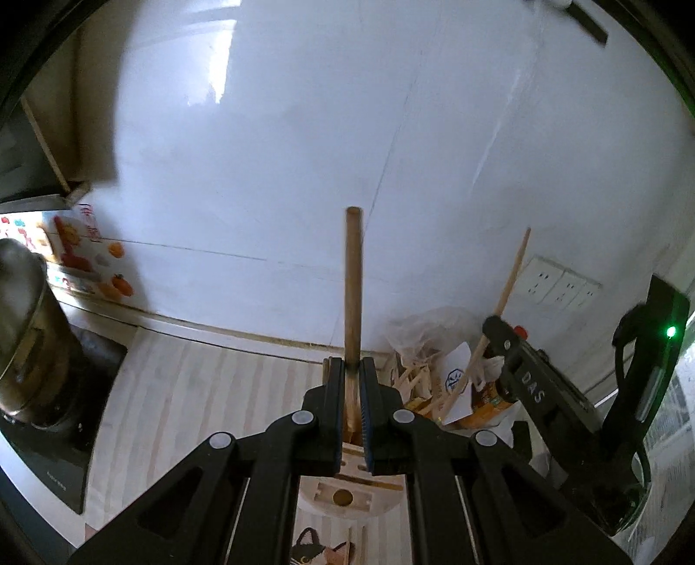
Operator: I want to know how far point (290, 473) is from the camera. Roughly is fine. Tell me briefly.
Robot: 54 millimetres, roughly.
Operator: What distance is point (435, 201) from the camera at? Roughly is fine. Tell me briefly.
Robot: About 290 millimetres.
Operator: does point (272, 184) exceed 600 millimetres in distance from the camera
(yes/no)
Robot: no
Operator: How far away from the viewer does point (293, 76) sit? Roughly is fine. Answer in a sentence.
Robot: It's roughly 188 millimetres from the lens.
Operator: How far is point (293, 76) located from point (290, 473)? Roughly is fine. Tell me briefly.
Robot: roughly 290 millimetres
Operator: Distance of point (334, 426) from the lens? Roughly is fine. Tell me briefly.
Robot: Roughly 75 millimetres from the viewpoint.
